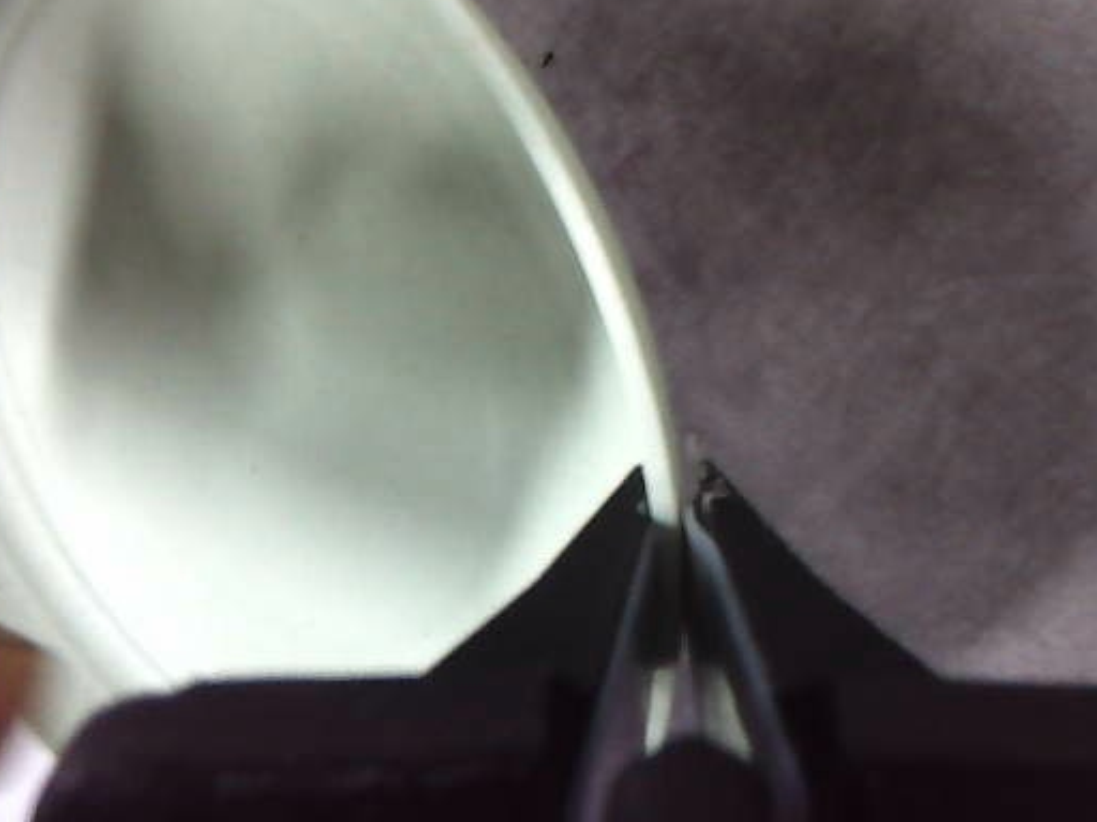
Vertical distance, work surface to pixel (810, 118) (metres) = 0.000
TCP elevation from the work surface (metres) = 0.094
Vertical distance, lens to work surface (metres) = 0.216
